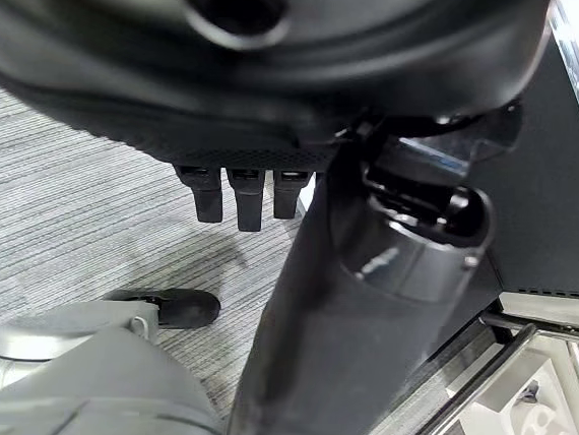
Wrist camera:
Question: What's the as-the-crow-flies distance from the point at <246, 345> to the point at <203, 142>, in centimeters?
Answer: 59.9 centimeters

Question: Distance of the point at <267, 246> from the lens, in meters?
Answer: 0.628 meters

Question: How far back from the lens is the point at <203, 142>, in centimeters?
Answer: 6.7 centimeters

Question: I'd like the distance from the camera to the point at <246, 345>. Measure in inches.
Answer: 23.6 inches

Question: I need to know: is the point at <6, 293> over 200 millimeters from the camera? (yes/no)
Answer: yes

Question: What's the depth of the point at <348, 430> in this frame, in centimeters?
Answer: 8.3 centimeters

